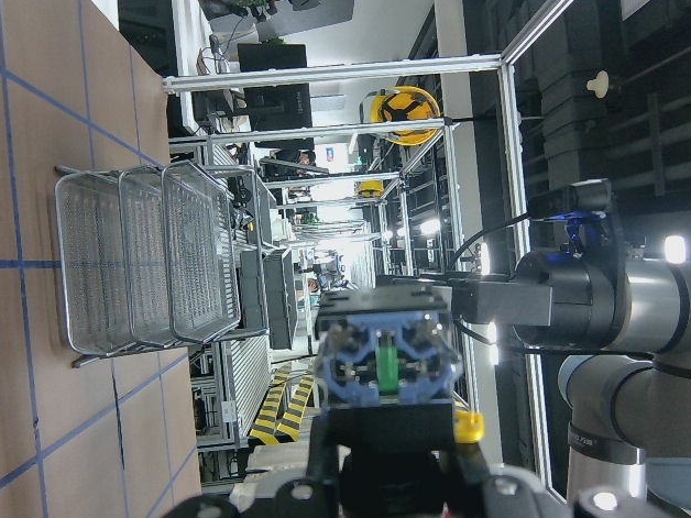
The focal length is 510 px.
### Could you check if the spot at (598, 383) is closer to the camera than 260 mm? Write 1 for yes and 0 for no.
0

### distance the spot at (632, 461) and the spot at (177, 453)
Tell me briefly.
Best guess: 987 mm.

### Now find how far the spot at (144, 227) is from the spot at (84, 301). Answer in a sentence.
I'd say 148 mm.

